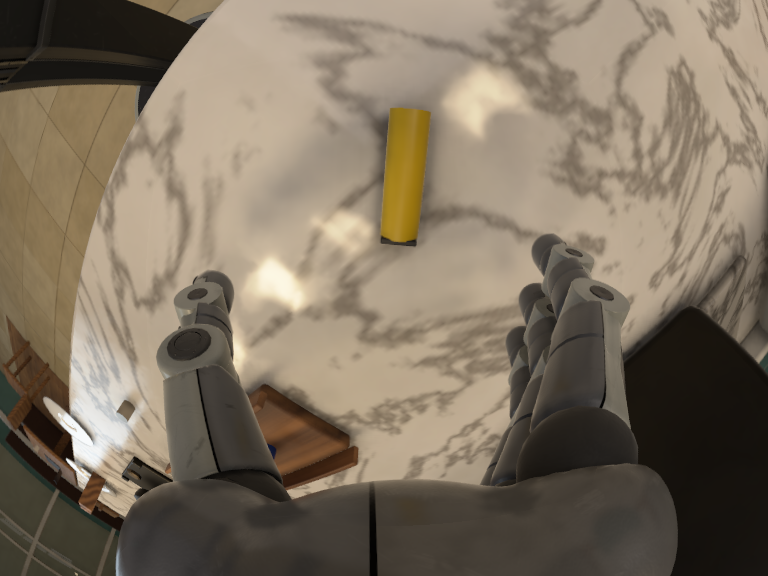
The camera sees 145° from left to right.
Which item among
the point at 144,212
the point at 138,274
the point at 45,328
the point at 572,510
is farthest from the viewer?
the point at 45,328

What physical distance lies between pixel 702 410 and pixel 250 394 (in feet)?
1.616

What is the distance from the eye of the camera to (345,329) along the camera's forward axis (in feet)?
0.857

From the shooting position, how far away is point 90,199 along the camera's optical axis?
41.52 inches

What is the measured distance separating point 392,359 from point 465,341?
70mm

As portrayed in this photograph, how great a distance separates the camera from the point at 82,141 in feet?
2.929

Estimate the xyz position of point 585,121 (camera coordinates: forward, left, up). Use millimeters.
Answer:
(174, -156, 129)

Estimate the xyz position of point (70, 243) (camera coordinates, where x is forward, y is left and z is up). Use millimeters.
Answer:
(1160, 1976, 280)

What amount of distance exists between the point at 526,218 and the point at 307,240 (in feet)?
0.556

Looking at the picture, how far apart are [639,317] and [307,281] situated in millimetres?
367

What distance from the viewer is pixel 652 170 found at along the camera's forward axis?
187 mm

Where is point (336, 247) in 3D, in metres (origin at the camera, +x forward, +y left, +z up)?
(0.224, 0.036, 0.030)

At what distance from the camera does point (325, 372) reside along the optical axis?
11.29 inches

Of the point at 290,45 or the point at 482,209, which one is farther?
the point at 482,209

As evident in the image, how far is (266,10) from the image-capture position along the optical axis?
0.134 metres

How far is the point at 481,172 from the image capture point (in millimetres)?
198

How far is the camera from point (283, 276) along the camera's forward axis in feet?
0.770

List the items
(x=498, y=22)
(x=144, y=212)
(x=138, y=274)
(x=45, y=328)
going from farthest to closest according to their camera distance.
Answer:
1. (x=45, y=328)
2. (x=138, y=274)
3. (x=144, y=212)
4. (x=498, y=22)

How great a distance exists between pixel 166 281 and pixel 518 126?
323mm

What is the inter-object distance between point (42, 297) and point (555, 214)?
10.379ft

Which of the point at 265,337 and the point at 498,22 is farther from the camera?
the point at 265,337

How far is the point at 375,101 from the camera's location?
17.3cm

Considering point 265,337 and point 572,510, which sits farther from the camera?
point 265,337
